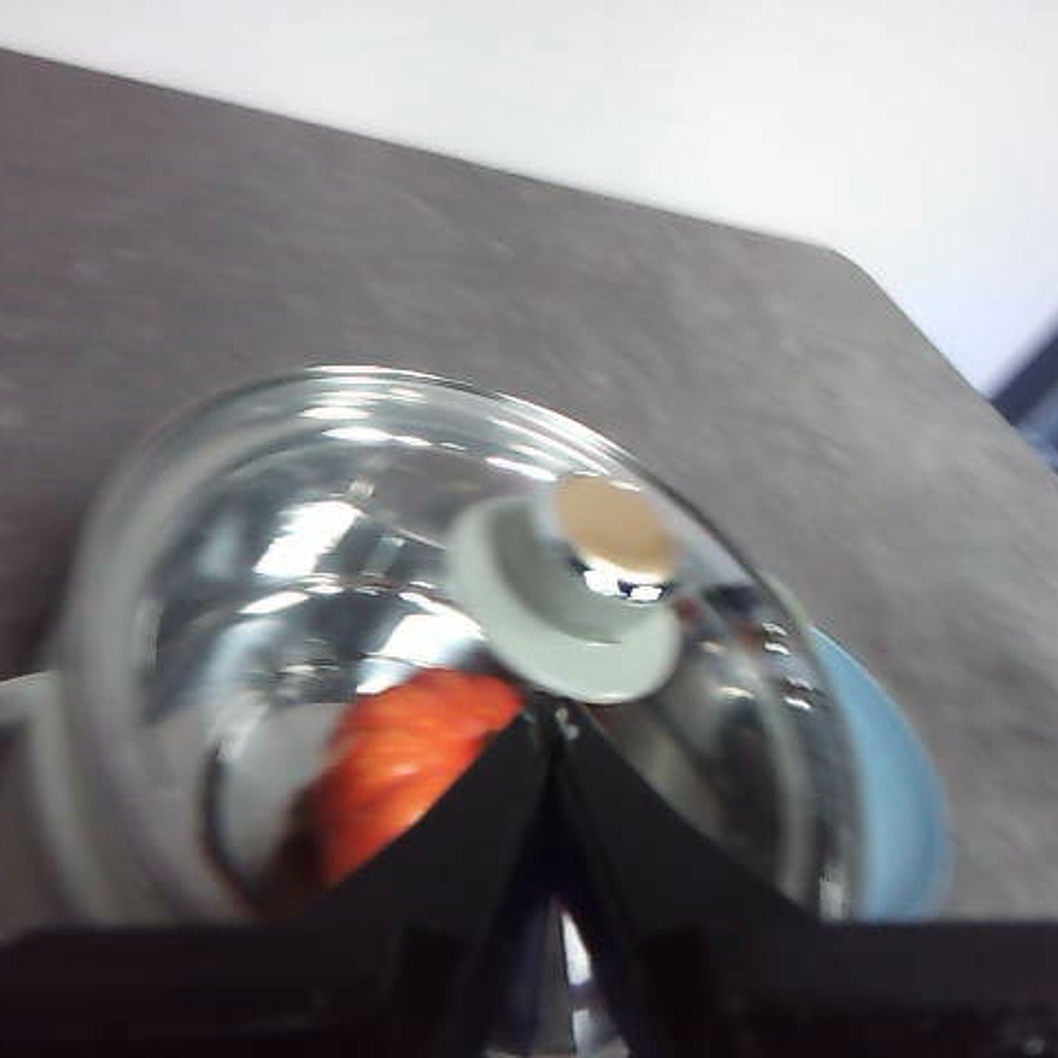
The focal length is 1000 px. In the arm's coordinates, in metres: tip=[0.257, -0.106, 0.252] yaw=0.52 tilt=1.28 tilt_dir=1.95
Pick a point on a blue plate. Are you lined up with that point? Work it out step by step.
Blue plate: pixel (909, 858)
Where the gripper would land if it went straight down: below the image
Gap right in the image ≈ 0.289 m
Gap up in the image ≈ 0.186 m
Image right, in the arm's axes = (cos(yaw), sin(yaw)) = (cos(0.52), sin(0.52)) = (0.868, 0.497)
Image up, in the arm's axes = (-sin(yaw), cos(yaw)) = (-0.497, 0.868)
Move = gap right × image right + gap up × image up = 0.289 × (0.868, 0.497) + 0.186 × (-0.497, 0.868) = (0.158, 0.305) m
Goal = tip + move = (0.257, -0.106) + (0.158, 0.305) = (0.415, 0.199) m
Distance to move = √(0.158² + 0.305²) = 0.343 m
Lined up (within 0.02 m)? 0.343 ≥ 0.02, so no
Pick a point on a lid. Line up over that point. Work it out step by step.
Lid: pixel (329, 534)
Where the gripper would land if it went straight down: below the image
Gap right in the image ≈ -0.020 m
Gap up in the image ≈ 0.182 m
Image right, in the arm's axes = (cos(yaw), sin(yaw)) = (cos(0.52), sin(0.52)) = (0.868, 0.497)
Image up, in the arm's axes = (-sin(yaw), cos(yaw)) = (-0.497, 0.868)
Move = gap right × image right + gap up × image up = -0.020 × (0.868, 0.497) + 0.182 × (-0.497, 0.868) = (-0.108, 0.148) m
Goal = tip + move = (0.257, -0.106) + (-0.108, 0.148) = (0.149, 0.042) m
Distance to move = √((-0.108)² + 0.148²) = 0.183 m
Lined up before moving (within 0.02 m)? 0.183 ≥ 0.02, so no
